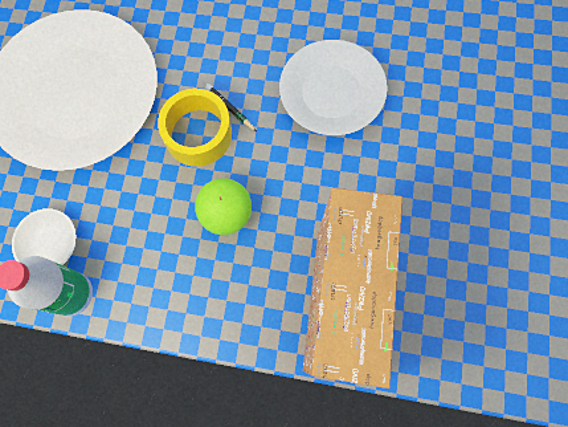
Question: How far away does the plate at (69, 89) sit from the point where this was shot? Tell me briefly.
Answer: 0.775 m.

Question: What's farther from the viewpoint: the bottle at (45, 285) or the bowl at (44, 236)? Tell me briefly.
Answer: The bowl is further.

Question: Range to the box at (355, 288)? Tell me briefly.
Answer: It's roughly 0.512 m from the lens.

Question: What's the distance from my viewpoint to point (33, 17)? Tell me briefly.
Answer: Maybe 0.810 m.

